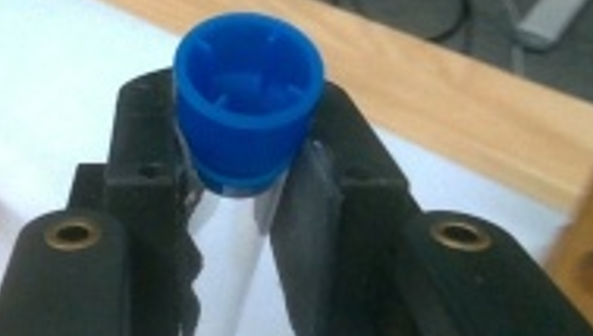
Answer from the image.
(1) If you measured straight from pixel (478, 233) to pixel (149, 183) with a ruler, what would you get?
[A] 3.4cm
[B] 1.5cm
Solution: A
(2) Determine the distance from pixel (274, 290) to the blue-capped tube seen at (233, 189).
[A] 42.5cm
[B] 19.5cm
[C] 9.0cm
Solution: B
(3) Estimate how far from the lens pixel (280, 168) is.
[A] 8.4cm
[B] 4.6cm
Solution: A
(4) Tell me whether pixel (274, 290) is closer to the camera than pixel (478, 233).
[A] No
[B] Yes
Solution: A
